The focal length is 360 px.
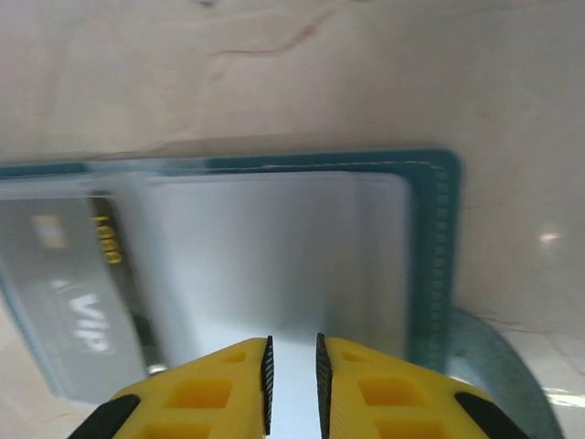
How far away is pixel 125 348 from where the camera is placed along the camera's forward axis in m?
0.129

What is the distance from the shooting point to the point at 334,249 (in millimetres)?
94

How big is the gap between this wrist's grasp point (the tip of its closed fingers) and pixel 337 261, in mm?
27

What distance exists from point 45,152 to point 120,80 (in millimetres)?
40

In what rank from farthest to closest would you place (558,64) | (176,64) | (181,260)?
(181,260) → (176,64) → (558,64)

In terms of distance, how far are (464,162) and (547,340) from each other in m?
0.050

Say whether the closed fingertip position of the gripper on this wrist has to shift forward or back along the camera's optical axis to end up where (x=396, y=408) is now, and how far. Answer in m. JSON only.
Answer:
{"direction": "back", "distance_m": 0.034}

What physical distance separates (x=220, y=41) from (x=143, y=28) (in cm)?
2.1

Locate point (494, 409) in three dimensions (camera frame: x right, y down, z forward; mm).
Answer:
(34, 31, 58)

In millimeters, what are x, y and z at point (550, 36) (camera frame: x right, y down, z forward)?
(47, -33, 64)

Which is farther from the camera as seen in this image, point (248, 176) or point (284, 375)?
point (284, 375)

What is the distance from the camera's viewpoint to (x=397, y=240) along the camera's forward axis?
0.088 m

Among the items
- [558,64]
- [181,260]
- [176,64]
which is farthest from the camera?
[181,260]

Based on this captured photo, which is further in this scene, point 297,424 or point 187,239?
point 297,424

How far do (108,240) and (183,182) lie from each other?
0.115 ft

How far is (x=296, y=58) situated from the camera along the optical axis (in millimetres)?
78

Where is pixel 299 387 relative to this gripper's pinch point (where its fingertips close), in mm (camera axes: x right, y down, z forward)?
(2, 20, 25)

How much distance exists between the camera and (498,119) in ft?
0.234

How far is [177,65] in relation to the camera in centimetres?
8.7

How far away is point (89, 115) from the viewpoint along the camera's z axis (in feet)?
0.331

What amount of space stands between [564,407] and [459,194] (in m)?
0.066

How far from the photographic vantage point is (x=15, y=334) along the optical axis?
0.163 m

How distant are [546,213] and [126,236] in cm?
11.0

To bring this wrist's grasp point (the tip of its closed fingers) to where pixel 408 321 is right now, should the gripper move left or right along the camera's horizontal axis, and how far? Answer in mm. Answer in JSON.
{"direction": "right", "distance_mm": 30}

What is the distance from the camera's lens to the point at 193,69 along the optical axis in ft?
0.283

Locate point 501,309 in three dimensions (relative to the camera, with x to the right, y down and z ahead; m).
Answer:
(0.052, 0.022, 0.087)

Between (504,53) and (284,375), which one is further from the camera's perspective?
(284,375)
